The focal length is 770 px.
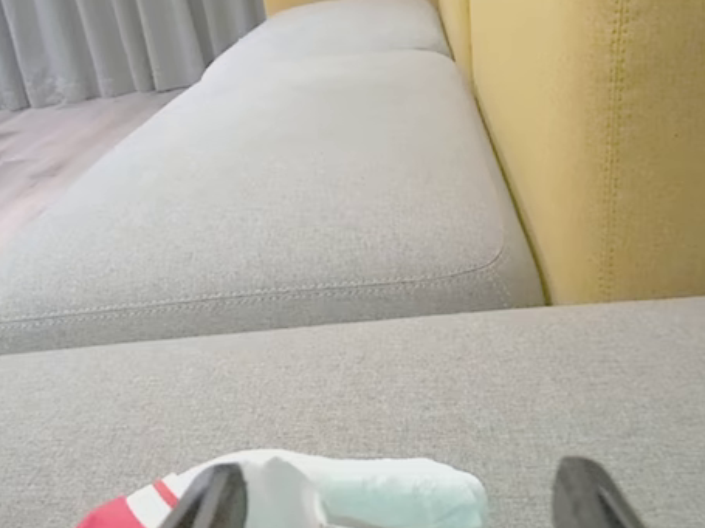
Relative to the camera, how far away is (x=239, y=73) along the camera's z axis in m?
1.550

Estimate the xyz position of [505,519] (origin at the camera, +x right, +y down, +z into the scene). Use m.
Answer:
(0.061, 0.101, 0.288)

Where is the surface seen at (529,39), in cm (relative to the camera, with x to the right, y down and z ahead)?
(17.0, -21.1, 78.1)

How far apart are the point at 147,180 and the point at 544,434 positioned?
66.2 centimetres

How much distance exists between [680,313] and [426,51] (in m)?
1.282

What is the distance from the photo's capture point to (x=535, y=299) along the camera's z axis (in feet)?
2.257

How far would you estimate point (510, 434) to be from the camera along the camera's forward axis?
341mm

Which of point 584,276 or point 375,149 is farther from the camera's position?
point 375,149

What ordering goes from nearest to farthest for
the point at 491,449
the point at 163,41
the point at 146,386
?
the point at 491,449 → the point at 146,386 → the point at 163,41

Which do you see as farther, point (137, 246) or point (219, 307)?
point (137, 246)

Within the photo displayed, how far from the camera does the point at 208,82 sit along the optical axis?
1.571 meters

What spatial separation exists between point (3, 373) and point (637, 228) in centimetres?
45.5

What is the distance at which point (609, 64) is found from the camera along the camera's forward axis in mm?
550

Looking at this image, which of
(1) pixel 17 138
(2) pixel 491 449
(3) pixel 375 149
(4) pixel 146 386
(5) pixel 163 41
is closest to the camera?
(2) pixel 491 449

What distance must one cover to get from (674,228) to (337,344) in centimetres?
27.5

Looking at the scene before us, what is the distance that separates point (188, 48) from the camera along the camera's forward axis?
12.718 ft

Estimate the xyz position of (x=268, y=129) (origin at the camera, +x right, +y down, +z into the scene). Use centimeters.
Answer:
(-10.6, -16.7, 104.0)

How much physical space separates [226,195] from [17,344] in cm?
24.9

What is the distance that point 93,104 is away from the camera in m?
3.874

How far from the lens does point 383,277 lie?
0.658 m

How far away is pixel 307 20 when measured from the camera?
2.290m

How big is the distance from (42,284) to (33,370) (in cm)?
23.6

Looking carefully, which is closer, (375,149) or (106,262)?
(106,262)
